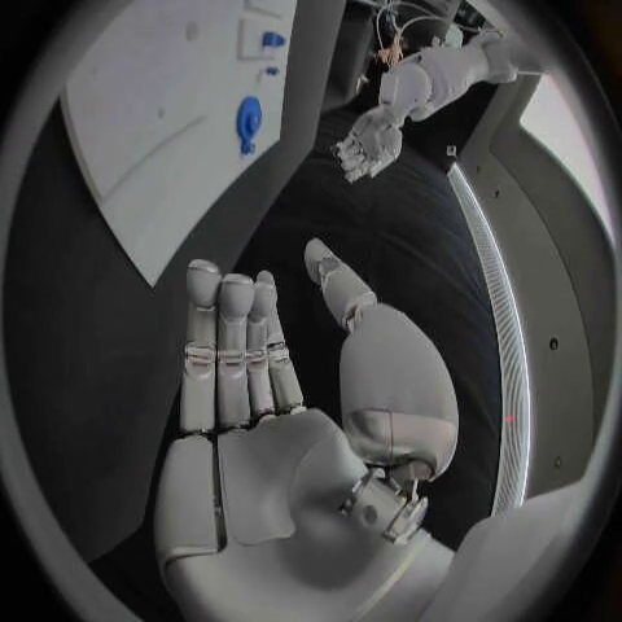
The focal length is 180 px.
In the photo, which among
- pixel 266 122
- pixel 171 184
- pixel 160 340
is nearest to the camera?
pixel 171 184

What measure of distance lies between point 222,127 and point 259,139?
13.0 centimetres

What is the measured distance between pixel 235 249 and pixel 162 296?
0.703 feet

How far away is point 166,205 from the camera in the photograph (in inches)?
6.06

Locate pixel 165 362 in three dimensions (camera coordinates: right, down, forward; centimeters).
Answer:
(-25.5, 7.6, 24.8)

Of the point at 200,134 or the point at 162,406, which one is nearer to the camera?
the point at 200,134

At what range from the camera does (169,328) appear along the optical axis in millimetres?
240

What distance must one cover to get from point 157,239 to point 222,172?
0.137m

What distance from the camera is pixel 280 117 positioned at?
12.48 inches

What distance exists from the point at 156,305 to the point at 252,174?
0.282 metres

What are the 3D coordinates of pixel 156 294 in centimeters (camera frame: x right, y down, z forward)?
(-21.0, -1.7, 18.9)

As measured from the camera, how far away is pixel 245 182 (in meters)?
0.314

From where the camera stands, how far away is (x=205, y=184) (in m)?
0.205

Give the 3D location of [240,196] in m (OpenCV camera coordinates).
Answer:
(-0.137, -0.191, 0.319)

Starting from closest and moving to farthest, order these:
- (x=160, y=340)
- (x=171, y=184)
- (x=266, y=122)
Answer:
(x=171, y=184) < (x=160, y=340) < (x=266, y=122)

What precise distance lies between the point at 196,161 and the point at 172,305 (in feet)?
0.585

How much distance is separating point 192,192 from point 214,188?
0.050 m

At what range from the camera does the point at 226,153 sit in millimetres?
216

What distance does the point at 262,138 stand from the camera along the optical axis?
290mm

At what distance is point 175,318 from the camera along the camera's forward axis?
0.249 metres

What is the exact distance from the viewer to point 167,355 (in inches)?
9.94
